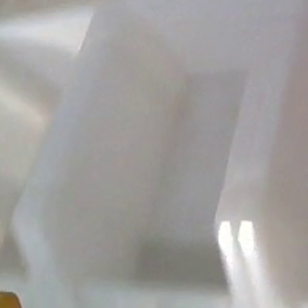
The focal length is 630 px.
Q: Estimate the distance between the camera and the point at 181,40. A rough figure will do.
A: about 38 cm
Q: What distance is the point at 11,82 from the camera at? A rough figure will do.
A: about 46 cm
Q: Between the point at 284,307 and the point at 165,94, what's the distance? A rough figure will do.
A: about 18 cm
Q: How far does the point at 181,40 sit from the point at 130,91? A rough figure will do.
A: about 4 cm
Q: How far from the point at 48,264 is the point at 157,98? A rough figure will do.
A: about 12 cm
Q: Is it more than 60 cm from the camera to the point at 284,307?
A: no
Q: From where this photo was taken, how far away is the point at 165,94? A rough figure will do.
A: about 40 cm
